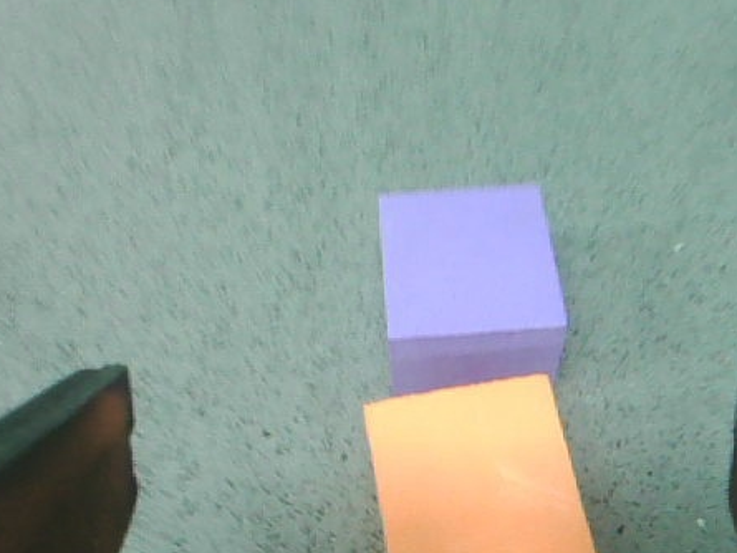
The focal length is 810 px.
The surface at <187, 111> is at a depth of 41.8 centimetres.
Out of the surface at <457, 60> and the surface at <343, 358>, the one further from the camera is the surface at <457, 60>.
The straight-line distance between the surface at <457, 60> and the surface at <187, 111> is 14.3 centimetres.
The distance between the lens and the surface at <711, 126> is 38.6 centimetres.
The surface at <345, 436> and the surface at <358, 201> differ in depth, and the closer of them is the surface at <345, 436>.
